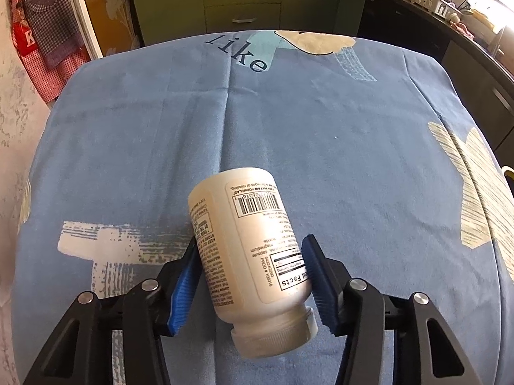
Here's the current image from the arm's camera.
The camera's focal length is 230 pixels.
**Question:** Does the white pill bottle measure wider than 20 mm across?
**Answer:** yes

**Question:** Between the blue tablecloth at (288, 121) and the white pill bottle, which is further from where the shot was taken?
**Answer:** the blue tablecloth

